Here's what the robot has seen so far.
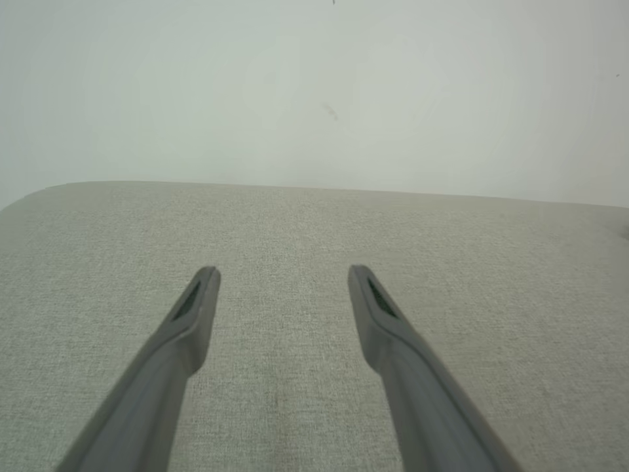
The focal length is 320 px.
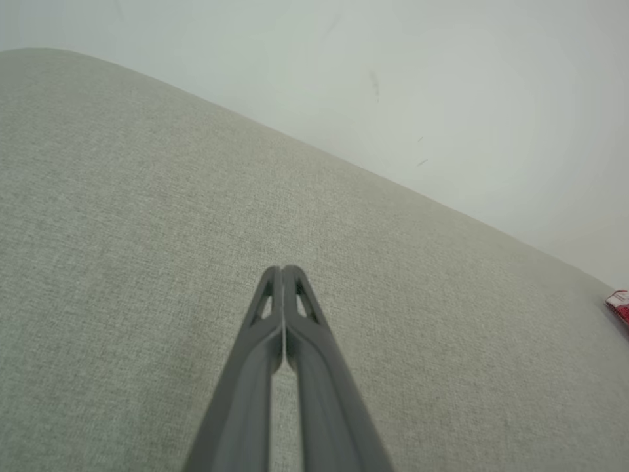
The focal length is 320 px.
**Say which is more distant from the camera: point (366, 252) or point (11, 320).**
Point (366, 252)

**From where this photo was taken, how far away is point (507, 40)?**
50.7 centimetres

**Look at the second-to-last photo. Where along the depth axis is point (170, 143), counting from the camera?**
54.9 centimetres

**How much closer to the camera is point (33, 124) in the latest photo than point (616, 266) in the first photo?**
14.0 centimetres

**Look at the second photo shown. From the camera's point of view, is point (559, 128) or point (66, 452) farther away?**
Point (559, 128)

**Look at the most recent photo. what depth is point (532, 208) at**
71.2 centimetres

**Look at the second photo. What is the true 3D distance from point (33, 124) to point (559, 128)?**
75.7 centimetres

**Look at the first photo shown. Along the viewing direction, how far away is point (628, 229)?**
45.7 centimetres

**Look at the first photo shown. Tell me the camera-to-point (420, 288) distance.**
27.3 centimetres

